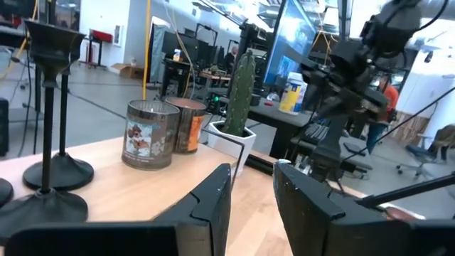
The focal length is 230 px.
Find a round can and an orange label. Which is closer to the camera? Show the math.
Round can: pixel (152, 116), depth ≈ 31.4 cm
Orange label: pixel (196, 123), depth ≈ 41.5 cm
Comparison: 31.4 < 41.5
Closer to the camera: round can
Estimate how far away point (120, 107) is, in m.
3.659
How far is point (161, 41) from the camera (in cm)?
451.8
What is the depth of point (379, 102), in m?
0.383
